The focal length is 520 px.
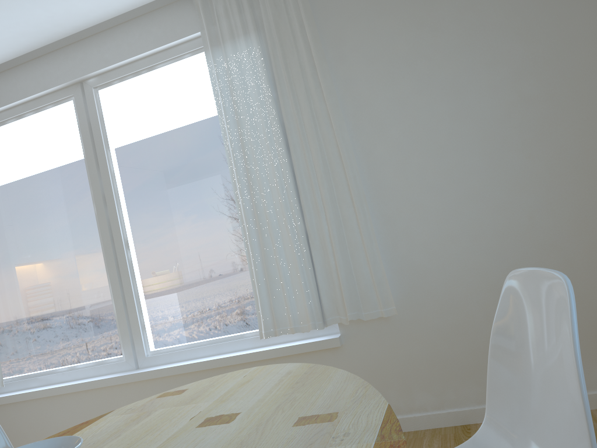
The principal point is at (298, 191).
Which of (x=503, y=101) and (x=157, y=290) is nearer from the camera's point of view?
(x=503, y=101)

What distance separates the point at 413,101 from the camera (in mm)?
2744

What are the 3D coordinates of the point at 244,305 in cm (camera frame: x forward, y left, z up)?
(310, 32, -68)

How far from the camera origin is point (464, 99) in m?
2.67

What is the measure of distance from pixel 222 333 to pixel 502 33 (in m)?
2.30

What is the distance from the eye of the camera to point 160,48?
127 inches

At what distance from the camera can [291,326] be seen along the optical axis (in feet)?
9.07

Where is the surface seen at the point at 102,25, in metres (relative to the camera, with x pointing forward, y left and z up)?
(3.33, 1.26, 1.07)

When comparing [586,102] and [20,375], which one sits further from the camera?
[20,375]

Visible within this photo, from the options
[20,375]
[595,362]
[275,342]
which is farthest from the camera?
[20,375]

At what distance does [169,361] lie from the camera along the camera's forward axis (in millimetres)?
3196

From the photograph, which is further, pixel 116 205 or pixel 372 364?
pixel 116 205

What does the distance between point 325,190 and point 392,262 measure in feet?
1.72

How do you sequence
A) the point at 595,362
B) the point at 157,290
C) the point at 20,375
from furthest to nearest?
1. the point at 20,375
2. the point at 157,290
3. the point at 595,362

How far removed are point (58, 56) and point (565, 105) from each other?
3088 mm

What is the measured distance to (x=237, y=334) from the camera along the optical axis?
122 inches

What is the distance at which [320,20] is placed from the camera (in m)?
2.91

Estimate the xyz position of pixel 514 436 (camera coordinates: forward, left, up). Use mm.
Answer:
(1260, -527, -598)

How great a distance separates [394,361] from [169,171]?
177 centimetres

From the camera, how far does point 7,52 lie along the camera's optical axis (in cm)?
332

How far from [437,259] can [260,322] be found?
1.04 m

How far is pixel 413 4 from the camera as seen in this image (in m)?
2.76

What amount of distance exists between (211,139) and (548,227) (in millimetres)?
1953
